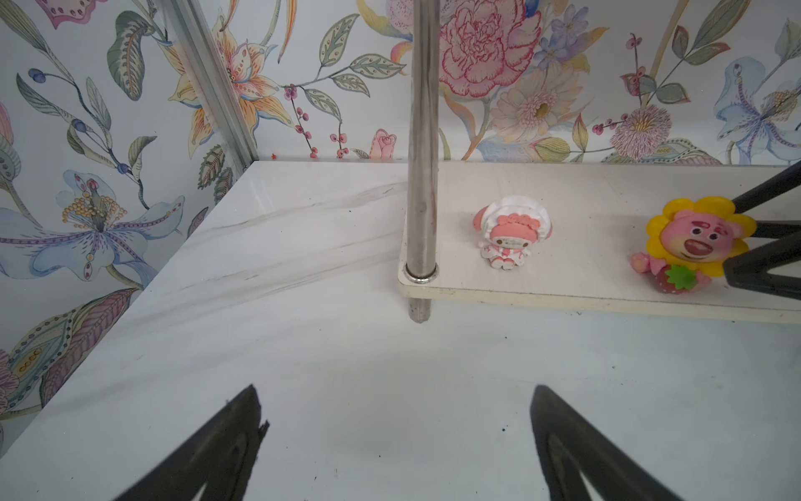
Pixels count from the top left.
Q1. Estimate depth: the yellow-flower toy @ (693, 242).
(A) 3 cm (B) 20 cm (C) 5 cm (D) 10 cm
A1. B

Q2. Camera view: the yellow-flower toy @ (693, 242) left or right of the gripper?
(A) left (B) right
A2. B

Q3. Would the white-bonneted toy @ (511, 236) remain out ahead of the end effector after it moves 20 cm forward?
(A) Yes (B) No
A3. B

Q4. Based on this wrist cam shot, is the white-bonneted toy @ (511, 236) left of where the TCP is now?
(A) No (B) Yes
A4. A

